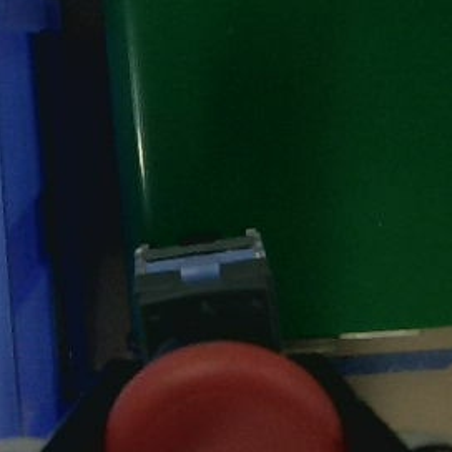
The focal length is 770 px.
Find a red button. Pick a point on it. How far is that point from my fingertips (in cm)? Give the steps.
Where the fingertips would meet: at (210, 399), depth ≈ 16.0 cm
Red button: at (221, 431), depth ≈ 12.2 cm
Forward = object depth - fingertip depth = 12.2 - 16.0 = -3.8 cm
Right of the fingertips ≈ -0.1 cm
Down from the fingertips ≈ -0.9 cm
Straight-line distance = √(forward² + right² + down²) = √((-3.8)² + (-0.1)² + (-0.9)²) = 3.9 cm
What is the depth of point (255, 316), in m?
0.15
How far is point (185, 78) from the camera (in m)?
0.29
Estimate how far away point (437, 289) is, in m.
0.29
